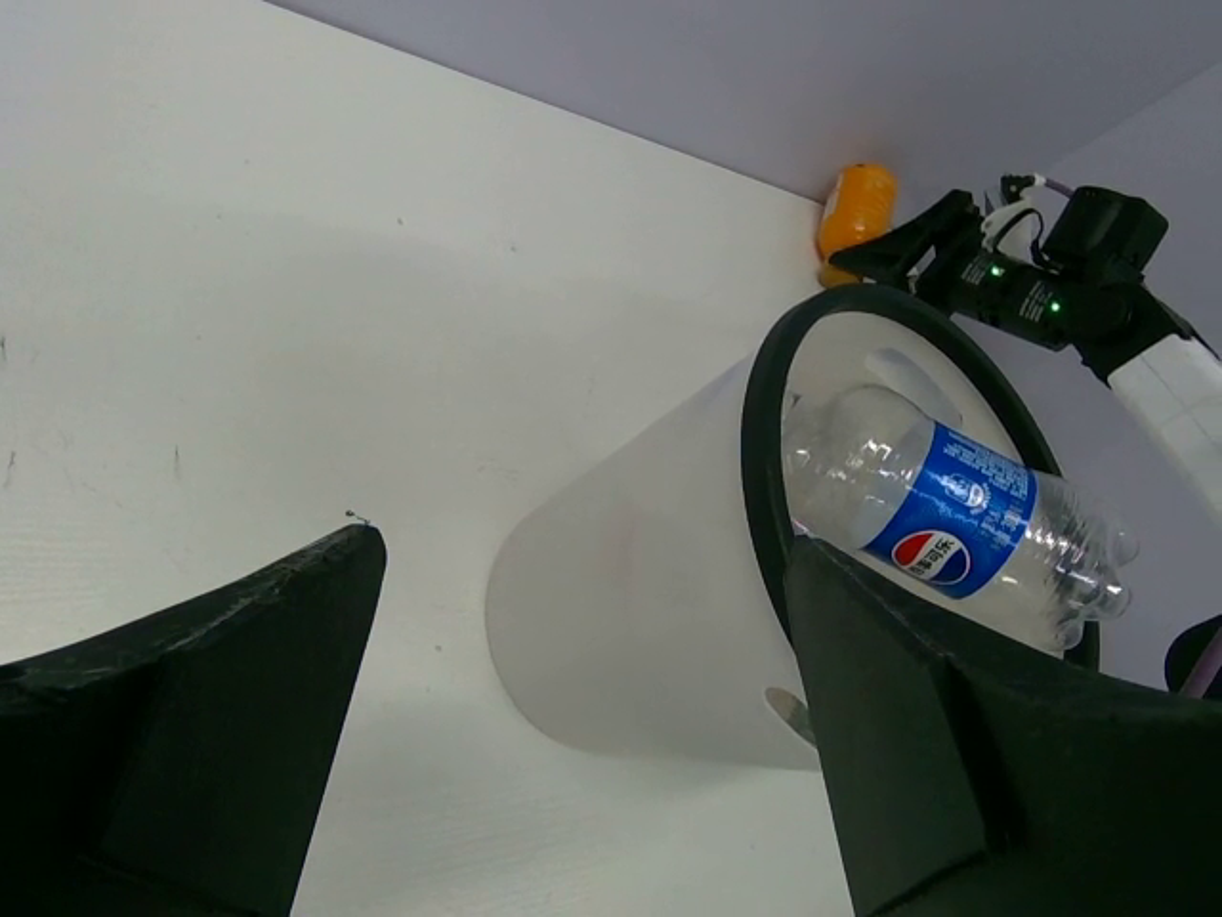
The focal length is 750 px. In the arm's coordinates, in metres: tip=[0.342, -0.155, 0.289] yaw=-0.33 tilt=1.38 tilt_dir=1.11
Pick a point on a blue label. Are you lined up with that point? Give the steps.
Blue label: at (961, 520)
Spot straight below the gripper: (274, 705)
Offset right in the picture ≈ 0.161 m
Offset up in the picture ≈ 0.047 m
Picture right, in the arm's axes = (cos(yaw), sin(yaw)) = (cos(-0.33), sin(-0.33)) = (0.946, -0.324)
Picture up, in the arm's axes = (-sin(yaw), cos(yaw)) = (0.324, 0.946)
Move = offset right * picture right + offset up * picture up = 0.161 * (0.946, -0.324) + 0.047 * (0.324, 0.946) = (0.168, -0.008) m
Goal = tip + move = (0.342, -0.155) + (0.168, -0.008) = (0.510, -0.163) m
Distance to move = sqrt(0.168^2 + (-0.008)^2) = 0.168 m
Lined up (within 0.02 m)? 0.168 >= 0.02, so no
